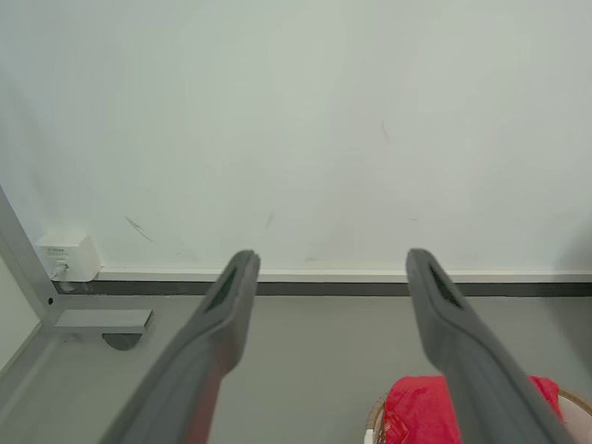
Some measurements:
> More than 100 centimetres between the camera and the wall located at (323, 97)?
no
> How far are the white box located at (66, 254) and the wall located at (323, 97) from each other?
approx. 57.4 centimetres
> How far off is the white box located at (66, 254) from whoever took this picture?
approx. 72.8 centimetres
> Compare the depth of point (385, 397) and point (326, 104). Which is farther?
point (326, 104)
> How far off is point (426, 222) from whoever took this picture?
approx. 68.7 centimetres
